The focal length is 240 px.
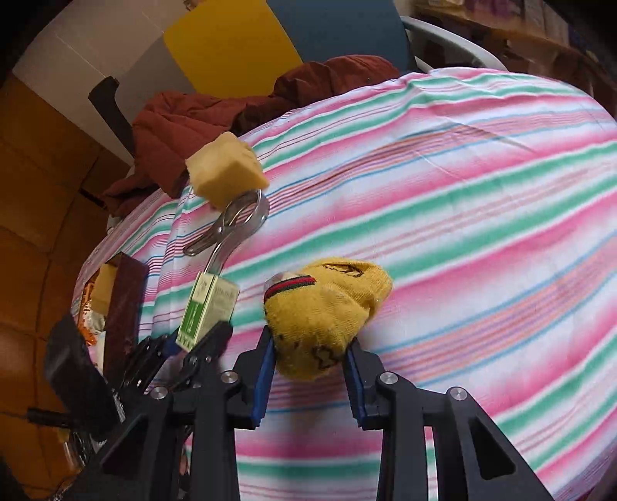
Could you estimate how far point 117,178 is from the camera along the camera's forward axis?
3.354ft

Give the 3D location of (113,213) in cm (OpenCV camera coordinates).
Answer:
(-47.9, -14.0, 43.1)

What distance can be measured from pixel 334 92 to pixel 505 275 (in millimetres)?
349

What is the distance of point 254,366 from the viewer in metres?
0.088

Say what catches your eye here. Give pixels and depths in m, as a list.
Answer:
- rolled yellow sock (326,312): 0.104 m

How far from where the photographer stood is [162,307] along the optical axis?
9.53 inches

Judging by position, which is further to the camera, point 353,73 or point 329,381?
point 353,73

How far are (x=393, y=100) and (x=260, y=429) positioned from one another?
36.9cm

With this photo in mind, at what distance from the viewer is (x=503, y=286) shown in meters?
0.123

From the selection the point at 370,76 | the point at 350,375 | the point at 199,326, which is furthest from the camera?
the point at 370,76

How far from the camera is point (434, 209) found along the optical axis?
165 mm

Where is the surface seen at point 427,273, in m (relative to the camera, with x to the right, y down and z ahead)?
(0.084, 0.003, 0.151)

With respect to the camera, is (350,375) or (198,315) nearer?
(350,375)

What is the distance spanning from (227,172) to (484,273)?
0.796 feet

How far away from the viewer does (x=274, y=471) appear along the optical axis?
13.3cm

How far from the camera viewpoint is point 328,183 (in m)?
0.216

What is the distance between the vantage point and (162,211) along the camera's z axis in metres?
0.344

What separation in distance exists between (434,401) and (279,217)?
0.199 m
